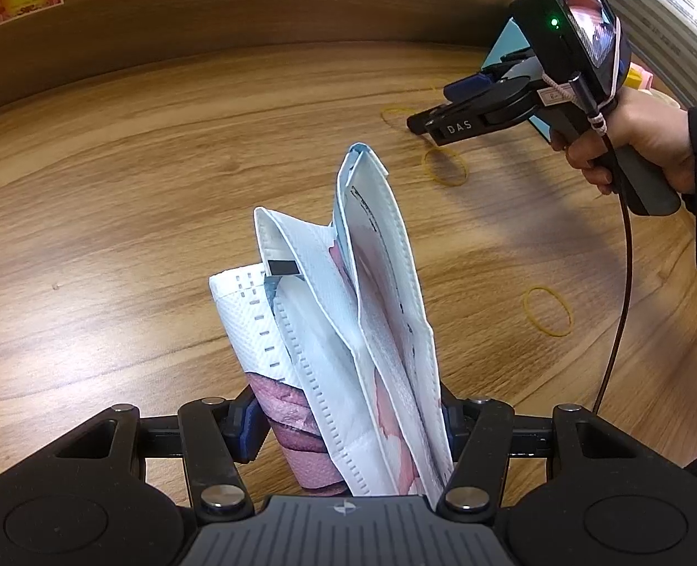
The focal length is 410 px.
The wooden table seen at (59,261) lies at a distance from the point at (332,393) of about 20.6 centimetres.
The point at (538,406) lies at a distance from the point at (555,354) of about 4.8 centimetres.
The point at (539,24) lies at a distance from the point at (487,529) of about 25.1 centimetres.
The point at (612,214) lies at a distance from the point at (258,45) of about 42.3 centimetres.
